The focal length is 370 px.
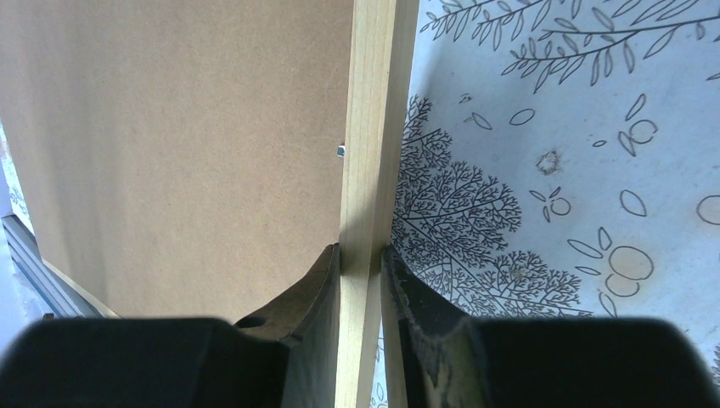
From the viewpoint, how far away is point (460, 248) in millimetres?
134

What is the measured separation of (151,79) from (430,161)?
0.17m

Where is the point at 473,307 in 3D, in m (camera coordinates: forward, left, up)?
(0.138, -0.041, -0.037)

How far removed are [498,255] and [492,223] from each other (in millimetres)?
12

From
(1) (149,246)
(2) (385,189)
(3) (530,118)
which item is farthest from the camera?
(1) (149,246)

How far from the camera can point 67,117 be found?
286 millimetres

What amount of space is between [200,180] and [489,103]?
0.16 metres

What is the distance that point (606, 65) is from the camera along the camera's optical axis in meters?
0.10

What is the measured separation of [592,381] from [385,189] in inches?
4.21

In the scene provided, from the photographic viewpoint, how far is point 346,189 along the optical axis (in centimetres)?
13.4

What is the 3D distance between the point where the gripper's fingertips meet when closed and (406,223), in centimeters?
2.2

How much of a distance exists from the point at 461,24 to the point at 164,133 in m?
0.18

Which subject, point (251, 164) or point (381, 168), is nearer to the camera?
point (381, 168)

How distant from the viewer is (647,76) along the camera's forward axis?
0.09 m

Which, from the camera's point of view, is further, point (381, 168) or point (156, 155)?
point (156, 155)

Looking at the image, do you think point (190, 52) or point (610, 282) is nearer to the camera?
point (610, 282)

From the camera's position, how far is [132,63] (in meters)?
0.21

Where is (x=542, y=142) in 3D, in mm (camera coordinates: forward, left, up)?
(109, -54, 20)

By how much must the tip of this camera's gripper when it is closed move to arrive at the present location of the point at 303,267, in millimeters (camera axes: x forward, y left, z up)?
(25, 28, -10)

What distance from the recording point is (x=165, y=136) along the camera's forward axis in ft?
0.69

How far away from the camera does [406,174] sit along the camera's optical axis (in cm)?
13.8

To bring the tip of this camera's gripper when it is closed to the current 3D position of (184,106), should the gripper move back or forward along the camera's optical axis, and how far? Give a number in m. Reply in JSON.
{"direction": "forward", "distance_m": 0.042}

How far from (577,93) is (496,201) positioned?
0.129 ft

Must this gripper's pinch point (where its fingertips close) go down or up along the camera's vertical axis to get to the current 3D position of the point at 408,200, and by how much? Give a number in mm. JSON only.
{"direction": "up", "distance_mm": 21}

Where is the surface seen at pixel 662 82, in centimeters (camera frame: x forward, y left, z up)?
(9.0, -7.4, 3.1)

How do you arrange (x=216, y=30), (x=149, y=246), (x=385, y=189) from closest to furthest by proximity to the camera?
(x=385, y=189), (x=216, y=30), (x=149, y=246)

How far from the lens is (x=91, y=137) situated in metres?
0.27
